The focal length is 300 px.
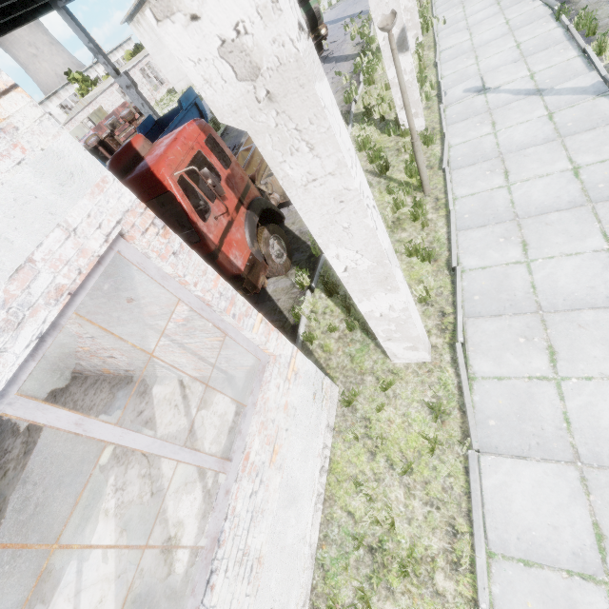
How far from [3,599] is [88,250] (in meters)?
6.26

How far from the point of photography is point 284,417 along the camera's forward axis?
379 centimetres

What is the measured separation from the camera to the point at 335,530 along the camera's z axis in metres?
4.11

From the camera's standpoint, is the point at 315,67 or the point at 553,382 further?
the point at 553,382

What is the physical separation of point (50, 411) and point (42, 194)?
1.35m

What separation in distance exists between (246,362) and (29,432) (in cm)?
659

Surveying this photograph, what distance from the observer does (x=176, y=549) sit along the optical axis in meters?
3.75

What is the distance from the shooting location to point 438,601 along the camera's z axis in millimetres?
3291

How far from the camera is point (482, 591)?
3084 millimetres

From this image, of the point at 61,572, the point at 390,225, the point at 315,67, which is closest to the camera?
the point at 315,67

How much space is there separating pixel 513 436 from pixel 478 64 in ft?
34.8

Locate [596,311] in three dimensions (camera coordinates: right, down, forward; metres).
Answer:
(3.94, 0.10, 4.11)

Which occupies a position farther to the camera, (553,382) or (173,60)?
(173,60)

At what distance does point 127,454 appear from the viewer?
5098mm

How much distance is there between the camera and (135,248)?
249cm

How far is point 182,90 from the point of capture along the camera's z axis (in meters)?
36.6

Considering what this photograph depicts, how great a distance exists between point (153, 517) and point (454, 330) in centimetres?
516

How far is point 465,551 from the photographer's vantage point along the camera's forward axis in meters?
3.20

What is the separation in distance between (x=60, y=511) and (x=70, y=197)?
5.75 metres

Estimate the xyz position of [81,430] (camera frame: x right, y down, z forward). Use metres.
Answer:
(-1.48, 0.84, 2.02)

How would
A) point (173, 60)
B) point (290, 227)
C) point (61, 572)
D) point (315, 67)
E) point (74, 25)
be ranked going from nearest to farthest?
1. point (315, 67)
2. point (61, 572)
3. point (290, 227)
4. point (74, 25)
5. point (173, 60)

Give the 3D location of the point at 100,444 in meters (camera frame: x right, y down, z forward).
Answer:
(-3.73, 2.56, 5.56)

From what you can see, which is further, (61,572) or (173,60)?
(173,60)
